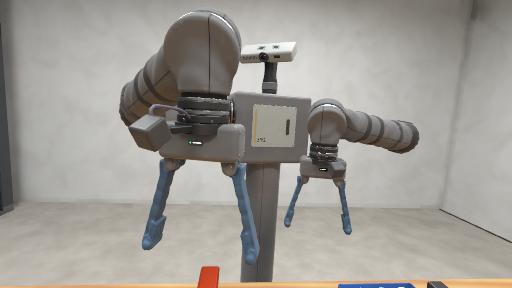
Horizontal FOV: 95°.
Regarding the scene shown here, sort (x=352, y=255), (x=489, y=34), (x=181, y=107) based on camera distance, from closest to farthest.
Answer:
(x=181, y=107)
(x=352, y=255)
(x=489, y=34)

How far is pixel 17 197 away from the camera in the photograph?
290.3cm

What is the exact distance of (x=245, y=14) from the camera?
2.88 meters

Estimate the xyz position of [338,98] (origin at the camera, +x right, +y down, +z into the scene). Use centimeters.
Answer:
(109.0, -60.1, 312.6)

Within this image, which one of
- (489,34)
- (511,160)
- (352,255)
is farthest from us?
(489,34)

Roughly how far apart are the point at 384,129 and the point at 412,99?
3261 mm

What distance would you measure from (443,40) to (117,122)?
4358mm

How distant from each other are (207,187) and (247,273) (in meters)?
2.16

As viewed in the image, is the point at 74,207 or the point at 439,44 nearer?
the point at 74,207

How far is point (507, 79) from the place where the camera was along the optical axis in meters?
2.70

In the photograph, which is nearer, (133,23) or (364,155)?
(133,23)

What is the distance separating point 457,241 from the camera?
2525mm

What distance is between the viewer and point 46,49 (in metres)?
2.73

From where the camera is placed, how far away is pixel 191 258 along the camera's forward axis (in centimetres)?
197.6

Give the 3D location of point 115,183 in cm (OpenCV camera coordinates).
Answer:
(-177.7, 50.0, 299.3)

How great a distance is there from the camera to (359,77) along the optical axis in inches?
122.71

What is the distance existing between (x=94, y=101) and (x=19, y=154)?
3.614 ft

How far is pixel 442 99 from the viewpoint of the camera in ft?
10.72

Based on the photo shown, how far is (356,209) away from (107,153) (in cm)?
334.5

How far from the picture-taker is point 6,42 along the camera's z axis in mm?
2680

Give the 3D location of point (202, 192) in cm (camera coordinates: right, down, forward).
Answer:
(-70.4, 63.8, 311.3)

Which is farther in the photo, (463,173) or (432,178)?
(432,178)

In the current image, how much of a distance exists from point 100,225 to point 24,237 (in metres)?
0.58
